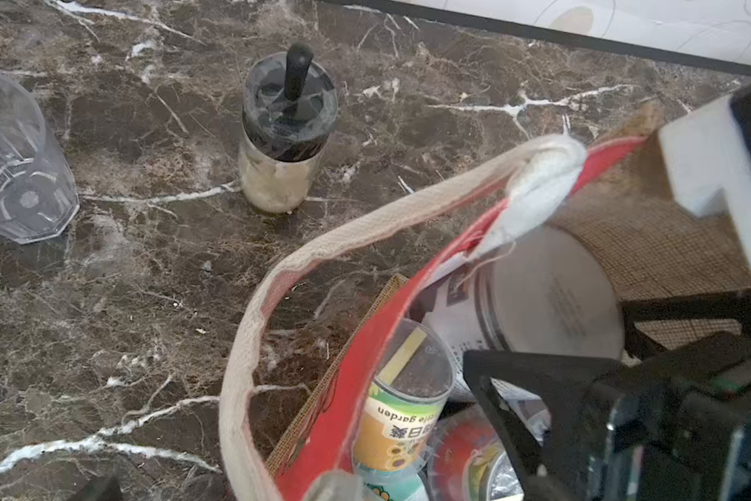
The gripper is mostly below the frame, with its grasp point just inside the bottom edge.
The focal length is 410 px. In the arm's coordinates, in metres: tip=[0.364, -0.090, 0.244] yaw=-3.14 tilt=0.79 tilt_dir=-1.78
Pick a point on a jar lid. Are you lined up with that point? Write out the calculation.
Jar lid: pixel (288, 90)
Going straight down, the gripper lands at: (259, 431)
Gap right in the image ≈ 0.001 m
Gap up in the image ≈ 0.192 m
Image right, in the arm's axes = (cos(yaw), sin(yaw)) = (cos(-3.14), sin(-3.14)) = (-1.000, -0.002)
Image up, in the arm's axes = (-sin(yaw), cos(yaw)) = (0.002, -1.000)
Move = gap right · image right + gap up · image up = 0.001 · (-1.000, -0.002) + 0.192 · (0.002, -1.000) = (-0.001, -0.192) m
New position = tip + move = (0.364, -0.090) + (-0.001, -0.192) = (0.363, -0.282) m
Length of the move = √((-0.001)² + (-0.192)²) = 0.192 m
Lined up (within 0.02 m)? 0.192 ≥ 0.02, so no
